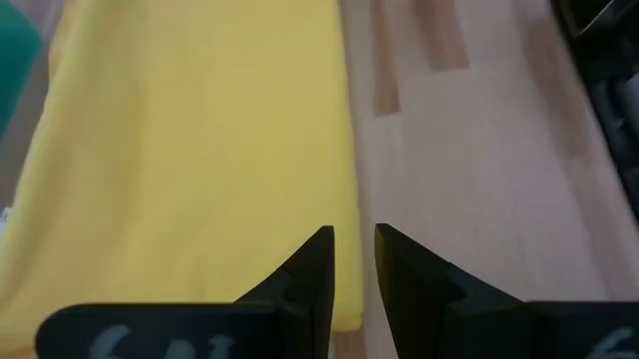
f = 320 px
* **which farther the spot at pixel (288, 249) or the spot at pixel (483, 101):** spot at pixel (483, 101)
* **the spot at pixel (518, 158) observed depth (inches):** 6.5
* **the spot at pixel (1, 102) distance from viewpoint (inches):** 8.7
* **the spot at pixel (498, 90) distance from lens (inches):** 7.1
* **3D distance between the spot at pixel (288, 249) and the spot at pixel (518, 158) (inches):** 5.0
